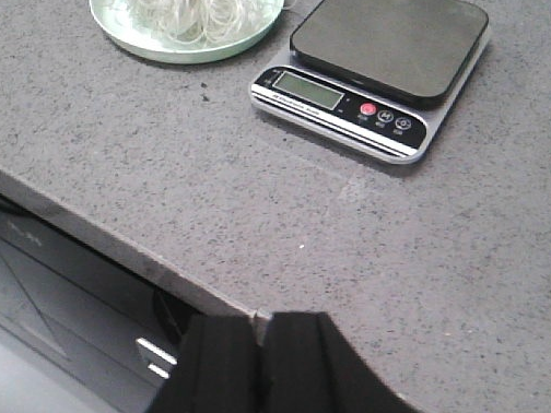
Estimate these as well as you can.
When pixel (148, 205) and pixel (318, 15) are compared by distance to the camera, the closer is pixel (148, 205).
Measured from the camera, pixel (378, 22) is 46.7 cm away.
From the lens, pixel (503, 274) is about 36.3 cm away.
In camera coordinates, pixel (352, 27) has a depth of 46.1 cm.
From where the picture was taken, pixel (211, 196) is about 39.0 cm away.
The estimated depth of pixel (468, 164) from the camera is 42.1 cm.
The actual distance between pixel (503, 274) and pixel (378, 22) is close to 23.5 cm.
